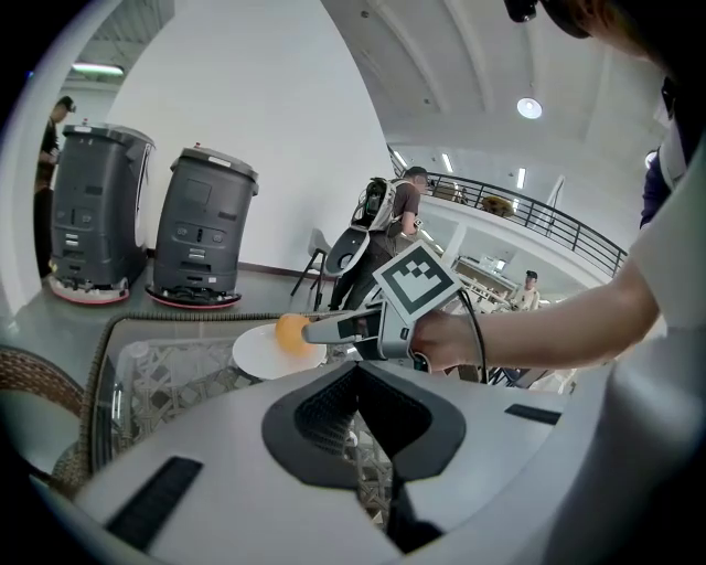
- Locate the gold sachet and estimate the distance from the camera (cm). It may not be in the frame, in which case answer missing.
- missing
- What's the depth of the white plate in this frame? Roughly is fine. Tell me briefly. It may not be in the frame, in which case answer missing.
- 22 centimeters or so.
